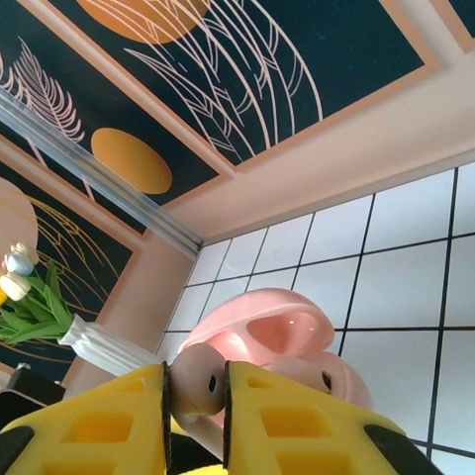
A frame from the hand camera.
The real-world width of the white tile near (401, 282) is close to 0.090 metres.
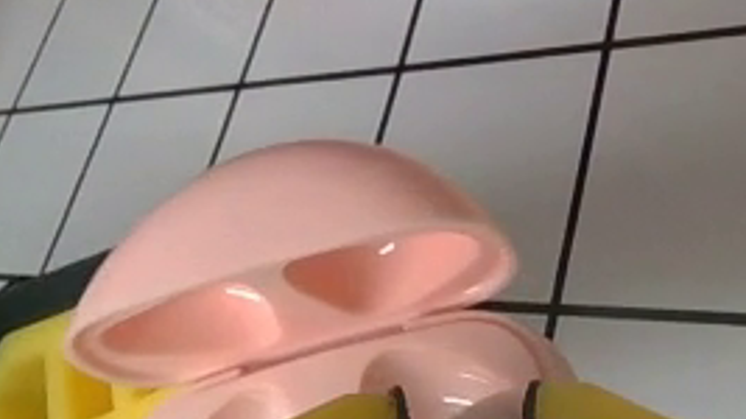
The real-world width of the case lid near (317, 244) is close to 0.022 metres.
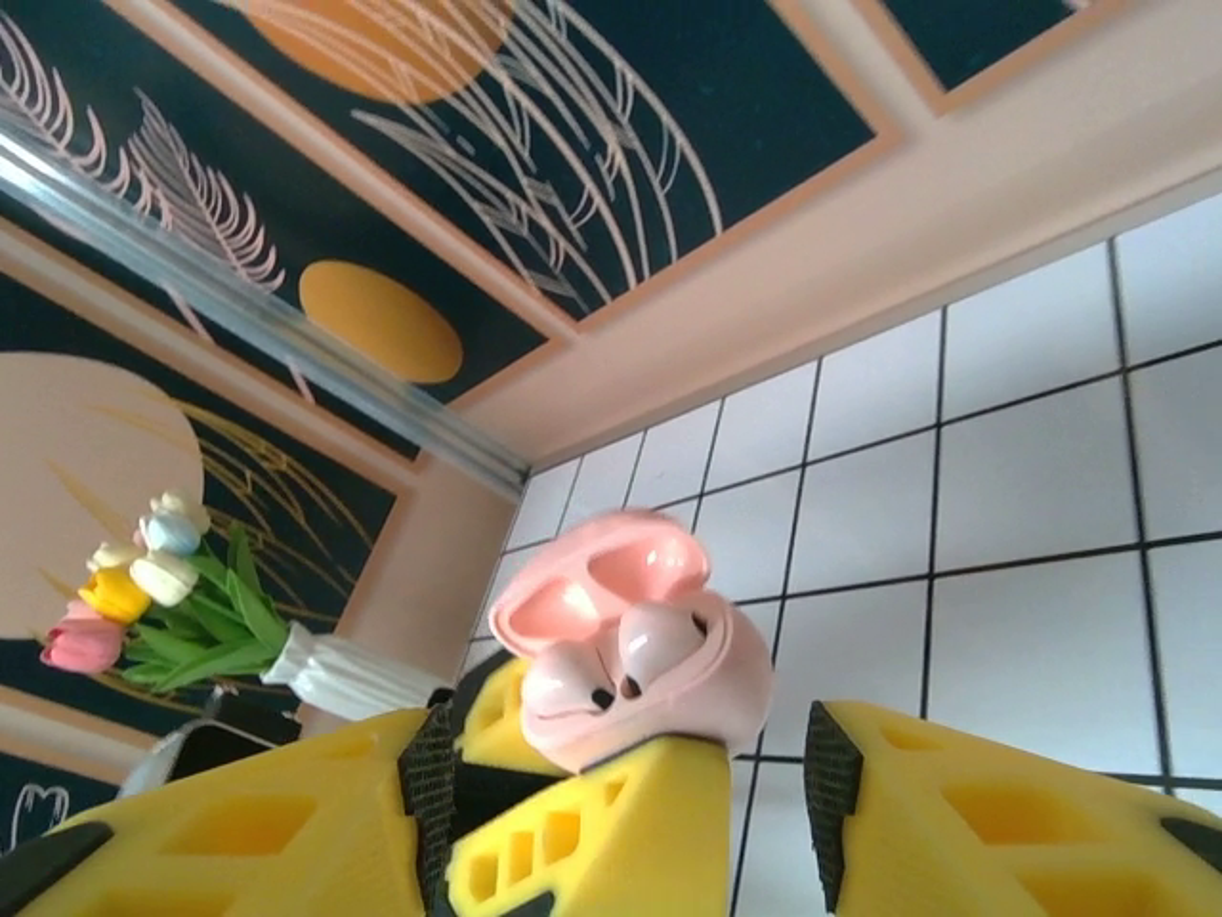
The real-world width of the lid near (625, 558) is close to 0.019 metres.
